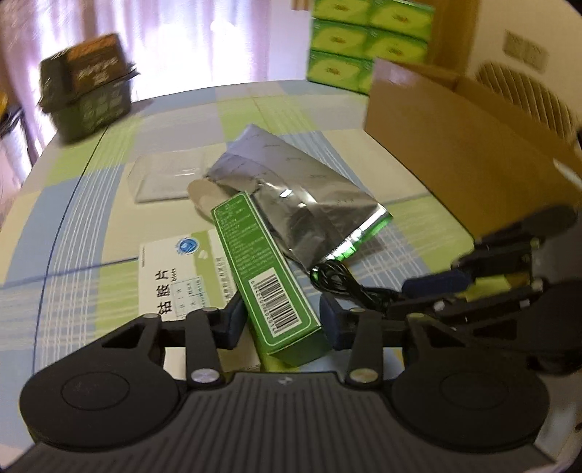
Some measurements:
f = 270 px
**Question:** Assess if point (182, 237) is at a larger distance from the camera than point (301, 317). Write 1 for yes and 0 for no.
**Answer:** 1

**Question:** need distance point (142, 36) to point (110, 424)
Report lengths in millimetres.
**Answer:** The real-world distance between point (142, 36) and point (110, 424) is approximately 1460 millimetres.

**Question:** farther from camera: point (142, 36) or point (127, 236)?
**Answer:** Measured from the camera, the farther of point (142, 36) and point (127, 236) is point (142, 36).

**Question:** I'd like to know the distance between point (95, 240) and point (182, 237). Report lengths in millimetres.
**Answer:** The distance from point (95, 240) to point (182, 237) is 111 millimetres.

